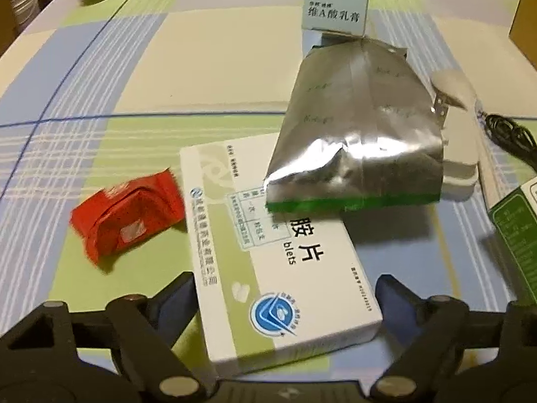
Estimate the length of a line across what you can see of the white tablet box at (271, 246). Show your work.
Actual span ≈ 7.0 cm
Edge pixels: (192, 267), (345, 228)
Apparent span = √((345 - 192)² + (267 - 228)²) = 158 px
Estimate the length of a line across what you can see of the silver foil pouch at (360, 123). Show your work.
Actual span ≈ 7.9 cm
Edge pixels: (281, 127), (439, 120)
Apparent span = √((439 - 281)² + (127 - 120)²) = 158 px
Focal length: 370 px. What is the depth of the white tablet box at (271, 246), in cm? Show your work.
Distance = focal length · actual span / apparent span = 370 · 7.0 / 158 = 16.4 cm
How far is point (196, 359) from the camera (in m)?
0.150
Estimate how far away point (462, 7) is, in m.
0.390
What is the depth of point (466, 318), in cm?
8.6
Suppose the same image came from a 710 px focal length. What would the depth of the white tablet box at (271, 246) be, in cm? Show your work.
Distance = focal length · actual span / apparent span = 710 · 7.0 / 158 = 31.5 cm
